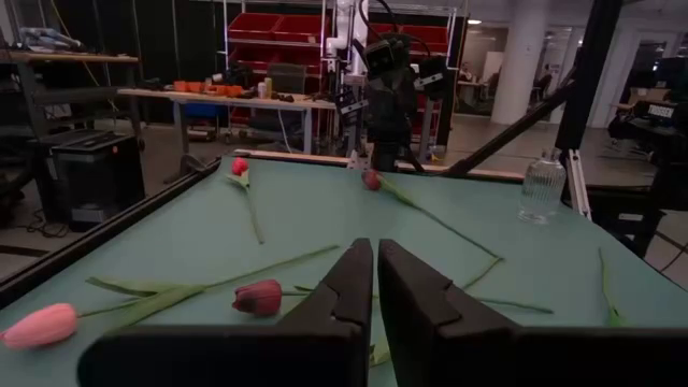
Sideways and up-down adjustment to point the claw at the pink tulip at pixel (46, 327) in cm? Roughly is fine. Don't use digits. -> Twenty-six centimetres to the left, fourteen centimetres down.
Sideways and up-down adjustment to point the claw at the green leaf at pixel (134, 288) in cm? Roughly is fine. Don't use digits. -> Twenty-two centimetres to the left, fifteen centimetres down.
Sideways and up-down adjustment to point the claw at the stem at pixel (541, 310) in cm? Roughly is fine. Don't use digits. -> Twenty centimetres to the right, nineteen centimetres down.
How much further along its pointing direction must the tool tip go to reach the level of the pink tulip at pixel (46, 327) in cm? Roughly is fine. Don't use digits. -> Thirteen centimetres.
